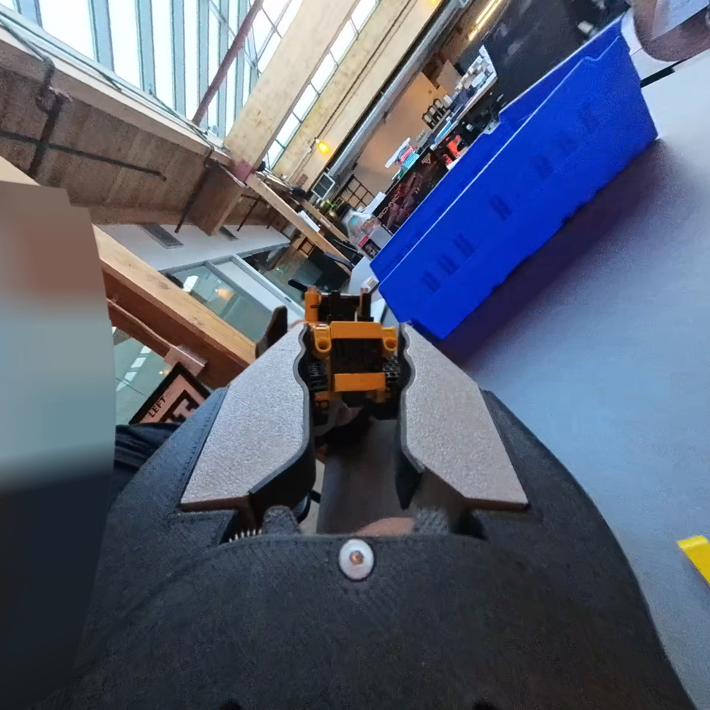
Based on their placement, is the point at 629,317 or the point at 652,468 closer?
the point at 652,468

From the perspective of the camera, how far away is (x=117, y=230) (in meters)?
3.735

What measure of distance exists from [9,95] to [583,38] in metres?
3.762

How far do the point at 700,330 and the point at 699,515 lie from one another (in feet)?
0.301

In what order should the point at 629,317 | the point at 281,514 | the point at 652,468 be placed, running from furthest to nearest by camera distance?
1. the point at 629,317
2. the point at 652,468
3. the point at 281,514

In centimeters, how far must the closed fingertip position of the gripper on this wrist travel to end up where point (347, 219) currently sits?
52.0

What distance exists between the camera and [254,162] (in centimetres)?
491.8

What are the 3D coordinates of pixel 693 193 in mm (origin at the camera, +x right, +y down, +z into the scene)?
(230, -110, 203)

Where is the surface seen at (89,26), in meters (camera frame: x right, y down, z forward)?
(-2.865, -3.543, 3.212)

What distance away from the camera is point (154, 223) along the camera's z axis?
4.468 meters

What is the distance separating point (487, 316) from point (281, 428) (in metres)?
0.284

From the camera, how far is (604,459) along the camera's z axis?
0.472 feet

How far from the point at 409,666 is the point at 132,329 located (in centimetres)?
123.9

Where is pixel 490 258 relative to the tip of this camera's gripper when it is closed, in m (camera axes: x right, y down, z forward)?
(0.141, -0.086, 0.156)

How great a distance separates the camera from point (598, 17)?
102.17 inches

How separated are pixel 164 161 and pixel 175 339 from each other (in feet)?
14.625

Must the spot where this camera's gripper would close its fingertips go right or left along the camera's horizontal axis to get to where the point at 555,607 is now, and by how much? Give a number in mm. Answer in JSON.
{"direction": "right", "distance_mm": 31}

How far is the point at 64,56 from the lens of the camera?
8.237 feet

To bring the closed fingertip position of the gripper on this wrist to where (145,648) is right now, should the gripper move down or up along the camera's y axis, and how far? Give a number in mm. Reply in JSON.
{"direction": "down", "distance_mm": 54}

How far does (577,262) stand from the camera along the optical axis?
0.251 metres

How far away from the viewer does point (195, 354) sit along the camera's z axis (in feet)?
3.405

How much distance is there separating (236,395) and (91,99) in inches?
152.51

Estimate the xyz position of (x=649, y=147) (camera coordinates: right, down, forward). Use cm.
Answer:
(27.0, -19.0, 27.3)

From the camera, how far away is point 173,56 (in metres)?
4.404

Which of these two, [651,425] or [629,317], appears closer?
[651,425]

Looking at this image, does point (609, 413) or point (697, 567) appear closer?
point (697, 567)

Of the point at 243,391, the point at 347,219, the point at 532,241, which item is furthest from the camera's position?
the point at 347,219
